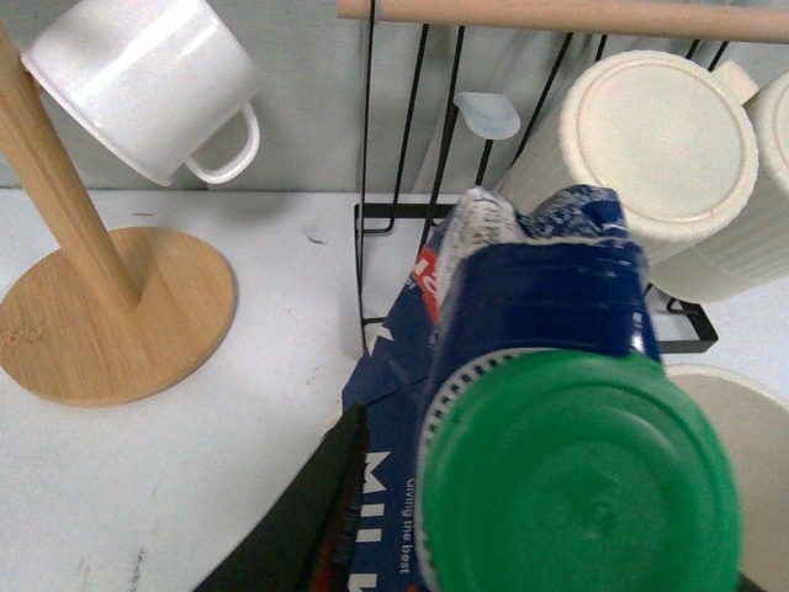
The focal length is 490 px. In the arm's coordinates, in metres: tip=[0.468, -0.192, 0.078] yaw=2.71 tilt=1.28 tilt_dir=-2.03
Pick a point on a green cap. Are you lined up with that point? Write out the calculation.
Green cap: pixel (580, 482)
Where the gripper would land if lowered straight down: (437, 407)
Error right in the image ≈ 0.007 m
Error up in the image ≈ -0.031 m
Image right, in the arm's axes = (cos(yaw), sin(yaw)) = (cos(2.71), sin(2.71)) = (-0.908, 0.418)
Image up, in the arm's axes = (-sin(yaw), cos(yaw)) = (-0.418, -0.908)
Move = error right · image right + error up · image up = 0.007 · (-0.908, 0.418) + (-0.031) · (-0.418, -0.908) = (0.007, 0.031) m
New position = tip + move = (0.468, -0.192) + (0.007, 0.031) = (0.475, -0.161) m
Distance to move = √(0.007² + 0.031²) = 0.032 m
Lined up (within 0.02 m)? 0.032 ≥ 0.02, so no
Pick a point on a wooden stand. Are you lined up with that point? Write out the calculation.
Wooden stand: pixel (112, 310)
Where the gripper would land if lowered straight down: (437, 407)
Error right in the image ≈ -0.148 m
Error up in the image ≈ 0.125 m
Image right, in the arm's axes = (cos(yaw), sin(yaw)) = (cos(2.71), sin(2.71)) = (-0.908, 0.418)
Image up, in the arm's axes = (-sin(yaw), cos(yaw)) = (-0.418, -0.908)
Move = error right · image right + error up · image up = -0.148 · (-0.908, 0.418) + 0.125 · (-0.418, -0.908) = (0.082, -0.175) m
New position = tip + move = (0.468, -0.192) + (0.082, -0.175) = (0.550, -0.367) m
Distance to move = √(0.082² + (-0.175)²) = 0.193 m
Lined up (within 0.02 m)? 0.193 ≥ 0.02, so no
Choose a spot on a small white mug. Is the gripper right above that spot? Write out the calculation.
Small white mug: pixel (142, 74)
Where the gripper would land if lowered straight down: (437, 407)
Error right in the image ≈ -0.104 m
Error up in the image ≈ 0.130 m
Image right, in the arm's axes = (cos(yaw), sin(yaw)) = (cos(2.71), sin(2.71)) = (-0.908, 0.418)
Image up, in the arm's axes = (-sin(yaw), cos(yaw)) = (-0.418, -0.908)
Move = error right · image right + error up · image up = -0.104 · (-0.908, 0.418) + 0.130 · (-0.418, -0.908) = (0.040, -0.162) m
New position = tip + move = (0.468, -0.192) + (0.040, -0.162) = (0.508, -0.354) m
Distance to move = √(0.040² + (-0.162)²) = 0.167 m
Lined up (within 0.02 m)? 0.167 ≥ 0.02, so no
